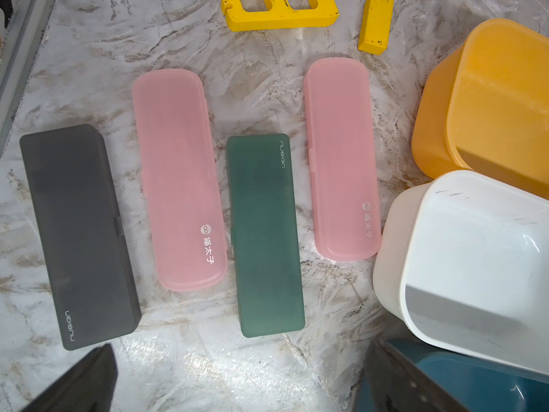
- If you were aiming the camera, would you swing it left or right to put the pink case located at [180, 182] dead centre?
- Left
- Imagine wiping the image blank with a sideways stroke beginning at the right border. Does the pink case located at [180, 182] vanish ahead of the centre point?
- No
